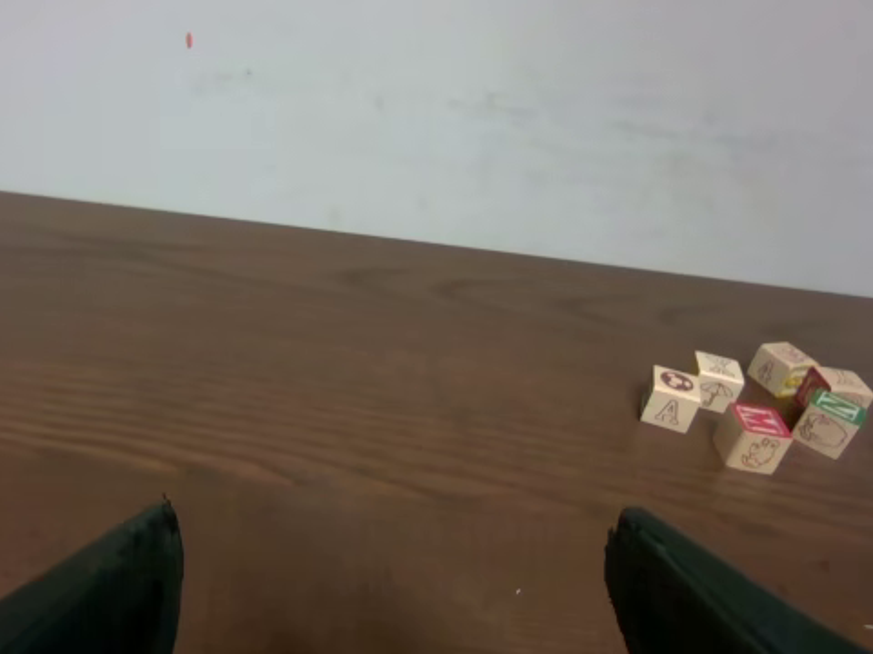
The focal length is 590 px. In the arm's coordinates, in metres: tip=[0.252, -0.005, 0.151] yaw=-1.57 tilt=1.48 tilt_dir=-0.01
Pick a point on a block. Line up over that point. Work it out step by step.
Block: pixel (750, 436)
Where the gripper would land: below the picture
Error right in the picture ≈ 0.234 m
Error up in the picture ≈ 0.207 m
Picture right, in the arm's axes = (cos(yaw), sin(yaw)) = (cos(-1.57), sin(-1.57)) = (0.001, -1.000)
Picture up, in the arm's axes = (-sin(yaw), cos(yaw)) = (1.000, 0.001)
Move = error right × picture right + error up × picture up = 0.234 × (0.001, -1.000) + 0.207 × (1.000, 0.001) = (0.207, -0.234) m
Target = tip + move = (0.252, -0.005) + (0.207, -0.234) = (0.459, -0.239) m
Length of the move = √(0.207² + (-0.234)²) = 0.312 m
Lined up before moving (within 0.02 m)? 0.312 ≥ 0.02, so no
